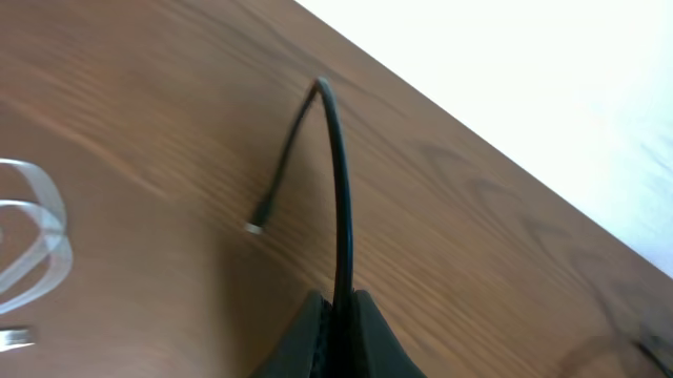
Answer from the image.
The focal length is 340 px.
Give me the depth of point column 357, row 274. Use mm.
368 mm
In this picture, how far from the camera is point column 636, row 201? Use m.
0.530 m
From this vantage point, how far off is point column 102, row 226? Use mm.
288 mm
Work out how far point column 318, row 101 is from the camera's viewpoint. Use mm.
444 mm
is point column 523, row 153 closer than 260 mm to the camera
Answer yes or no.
No
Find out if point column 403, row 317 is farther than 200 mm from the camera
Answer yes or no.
Yes
